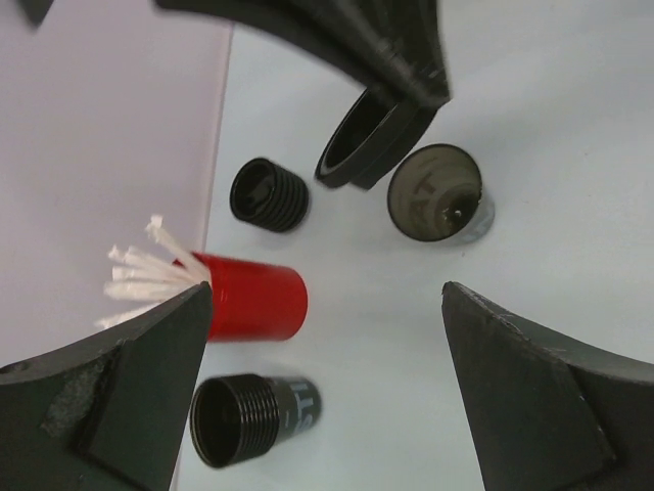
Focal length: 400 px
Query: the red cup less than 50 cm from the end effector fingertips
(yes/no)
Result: yes
